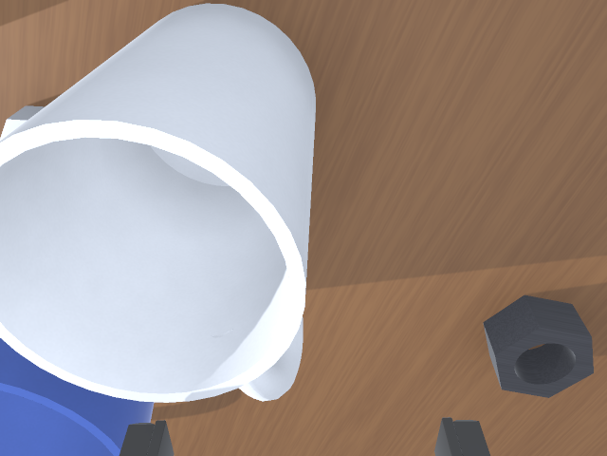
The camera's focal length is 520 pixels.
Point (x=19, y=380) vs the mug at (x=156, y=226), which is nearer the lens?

point (x=19, y=380)

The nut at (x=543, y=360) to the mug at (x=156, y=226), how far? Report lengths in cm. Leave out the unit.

18.2

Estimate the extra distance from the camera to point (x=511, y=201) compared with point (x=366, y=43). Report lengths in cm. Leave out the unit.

3.0

